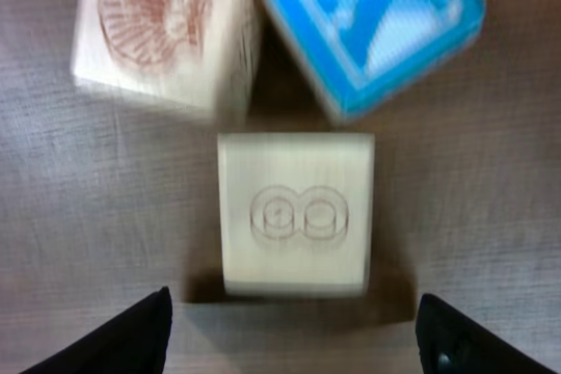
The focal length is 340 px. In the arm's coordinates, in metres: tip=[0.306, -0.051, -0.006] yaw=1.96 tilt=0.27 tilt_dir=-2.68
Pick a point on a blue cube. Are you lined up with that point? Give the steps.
Blue cube: pixel (367, 43)
Going straight down, the gripper lands at: (293, 299)
Gap right in the image ~ 0.014 m
Gap up in the image ~ 0.065 m
Image right, in the arm's axes = (cos(yaw), sin(yaw)) = (cos(1.96), sin(1.96)) = (-0.379, 0.925)
Image up, in the arm's axes = (-sin(yaw), cos(yaw)) = (-0.925, -0.379)
Move = gap right * image right + gap up * image up = 0.014 * (-0.379, 0.925) + 0.065 * (-0.925, -0.379) = (-0.065, -0.012) m
Target = tip + move = (0.306, -0.051) + (-0.065, -0.012) = (0.241, -0.063) m
Distance to move = sqrt((-0.065)**2 + (-0.012)**2) = 0.066 m
Lined up (within 0.02 m)? 0.066 >= 0.02, so no
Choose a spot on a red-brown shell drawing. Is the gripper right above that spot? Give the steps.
Red-brown shell drawing: pixel (148, 26)
Going straight down, the gripper lands at: (293, 299)
Gap right in the image ~ -0.026 m
Gap up in the image ~ 0.068 m
Image right, in the arm's axes = (cos(yaw), sin(yaw)) = (cos(1.96), sin(1.96)) = (-0.379, 0.925)
Image up, in the arm's axes = (-sin(yaw), cos(yaw)) = (-0.925, -0.379)
Move = gap right * image right + gap up * image up = -0.026 * (-0.379, 0.925) + 0.068 * (-0.925, -0.379) = (-0.053, -0.050) m
Target = tip + move = (0.306, -0.051) + (-0.053, -0.050) = (0.253, -0.101) m
Distance to move = sqrt((-0.053)**2 + (-0.050)**2) = 0.073 m
Lined up (within 0.02 m)? 0.073 >= 0.02, so no
